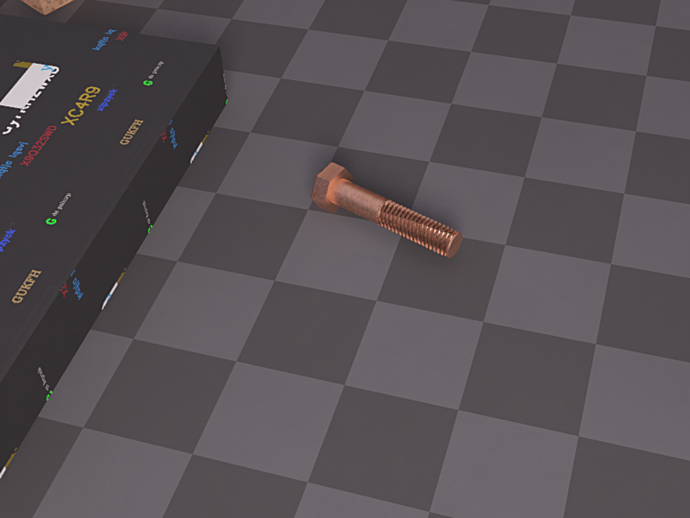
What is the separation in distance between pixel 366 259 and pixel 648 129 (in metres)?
0.103

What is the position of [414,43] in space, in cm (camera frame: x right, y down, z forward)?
(2.4, -7.5, 37.1)

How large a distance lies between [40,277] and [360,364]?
84mm

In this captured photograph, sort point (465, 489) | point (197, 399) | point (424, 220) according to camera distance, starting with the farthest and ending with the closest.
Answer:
point (424, 220), point (197, 399), point (465, 489)

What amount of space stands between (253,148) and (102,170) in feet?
0.185

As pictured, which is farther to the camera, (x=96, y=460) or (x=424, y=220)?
(x=424, y=220)

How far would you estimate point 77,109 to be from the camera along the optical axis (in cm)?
31.6

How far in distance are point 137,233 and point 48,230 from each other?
1.18 inches

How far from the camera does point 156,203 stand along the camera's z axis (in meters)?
0.313

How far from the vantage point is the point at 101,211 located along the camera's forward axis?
11.22 inches

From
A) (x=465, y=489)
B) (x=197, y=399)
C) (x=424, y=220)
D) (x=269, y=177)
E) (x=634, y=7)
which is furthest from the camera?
(x=634, y=7)

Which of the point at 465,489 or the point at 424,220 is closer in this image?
the point at 465,489

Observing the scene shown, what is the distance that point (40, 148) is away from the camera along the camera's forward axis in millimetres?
305

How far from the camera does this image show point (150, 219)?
0.311m

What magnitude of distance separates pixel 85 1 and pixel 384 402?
0.216 metres

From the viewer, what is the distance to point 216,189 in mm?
324

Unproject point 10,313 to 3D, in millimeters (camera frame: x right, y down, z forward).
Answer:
(-82, 13, 261)

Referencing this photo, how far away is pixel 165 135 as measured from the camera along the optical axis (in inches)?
12.20

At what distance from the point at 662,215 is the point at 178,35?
0.593 ft

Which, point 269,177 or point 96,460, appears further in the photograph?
point 269,177

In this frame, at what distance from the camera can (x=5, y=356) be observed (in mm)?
252

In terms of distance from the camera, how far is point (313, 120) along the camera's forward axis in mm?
345

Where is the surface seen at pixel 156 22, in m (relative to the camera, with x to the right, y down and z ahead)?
(-0.068, -0.086, 0.388)
